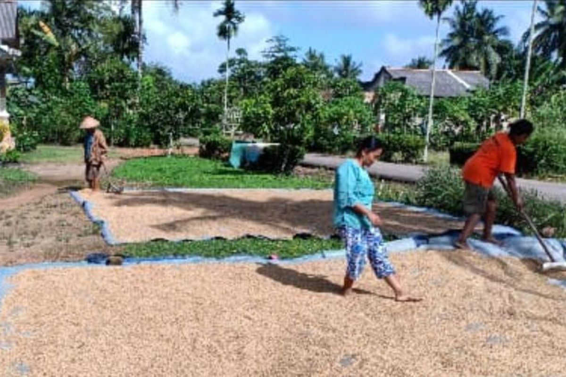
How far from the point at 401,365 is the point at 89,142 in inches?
364

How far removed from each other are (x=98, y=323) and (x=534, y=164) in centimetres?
1719

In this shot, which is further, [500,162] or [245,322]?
[500,162]

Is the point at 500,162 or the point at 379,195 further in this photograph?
the point at 379,195

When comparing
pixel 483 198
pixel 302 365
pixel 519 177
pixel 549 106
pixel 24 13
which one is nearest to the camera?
pixel 302 365

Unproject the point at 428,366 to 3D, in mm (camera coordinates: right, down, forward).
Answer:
(941, 1151, 4391)

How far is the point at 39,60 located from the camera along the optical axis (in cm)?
3019

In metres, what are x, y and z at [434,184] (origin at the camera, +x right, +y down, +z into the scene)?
(2.47, -0.06, 11.07)

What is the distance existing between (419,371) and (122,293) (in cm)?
268

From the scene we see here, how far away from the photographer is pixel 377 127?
102 ft

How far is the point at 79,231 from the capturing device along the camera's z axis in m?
8.78

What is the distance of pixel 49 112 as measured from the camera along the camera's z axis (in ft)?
87.8

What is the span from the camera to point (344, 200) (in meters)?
5.42

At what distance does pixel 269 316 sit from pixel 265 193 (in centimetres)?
749

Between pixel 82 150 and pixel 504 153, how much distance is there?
68.7ft

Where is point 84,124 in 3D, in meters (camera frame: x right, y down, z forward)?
(-3.58, -1.16, 12.25)

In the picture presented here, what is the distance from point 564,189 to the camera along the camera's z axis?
652 inches

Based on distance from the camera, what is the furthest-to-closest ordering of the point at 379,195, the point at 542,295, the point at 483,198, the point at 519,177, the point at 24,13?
the point at 24,13 → the point at 519,177 → the point at 379,195 → the point at 483,198 → the point at 542,295

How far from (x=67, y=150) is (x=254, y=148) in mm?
9353

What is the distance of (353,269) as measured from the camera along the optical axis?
219 inches

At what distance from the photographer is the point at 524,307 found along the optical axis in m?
5.63

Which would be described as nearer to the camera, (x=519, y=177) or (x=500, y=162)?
(x=500, y=162)

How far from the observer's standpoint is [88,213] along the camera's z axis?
9.97 meters
